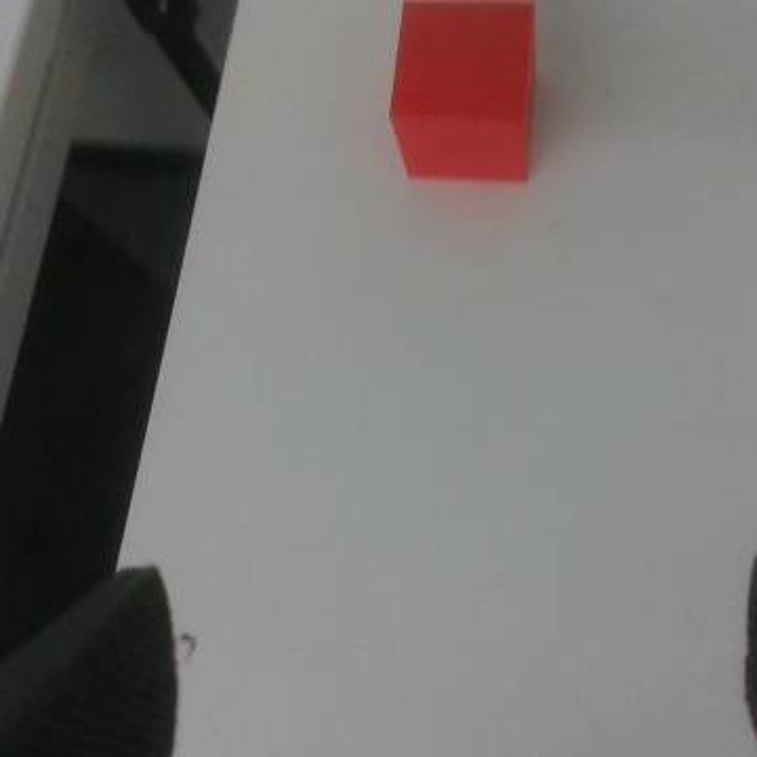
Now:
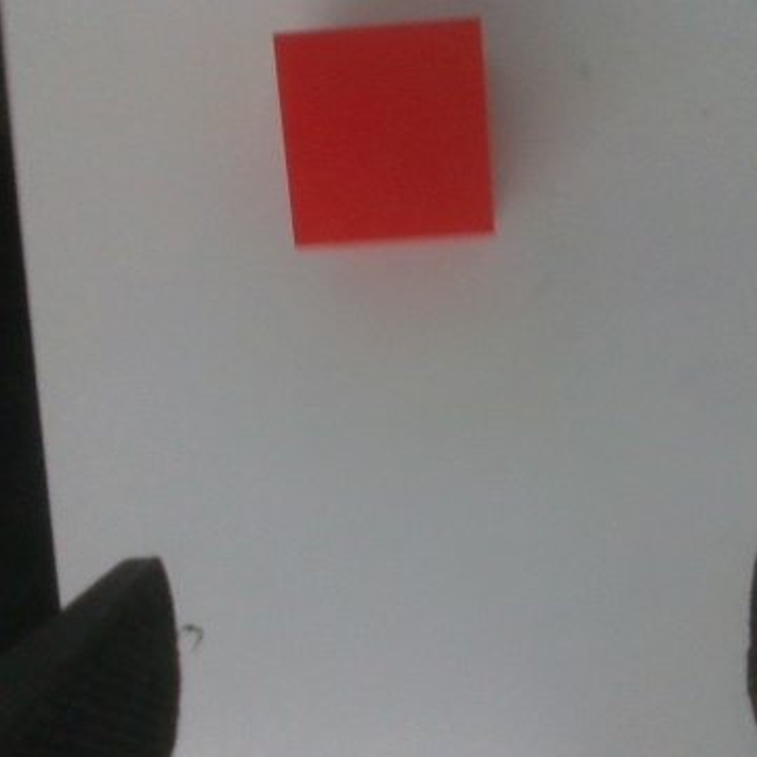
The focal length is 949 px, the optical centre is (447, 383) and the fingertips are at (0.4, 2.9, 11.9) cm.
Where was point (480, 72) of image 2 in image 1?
[531, 45]
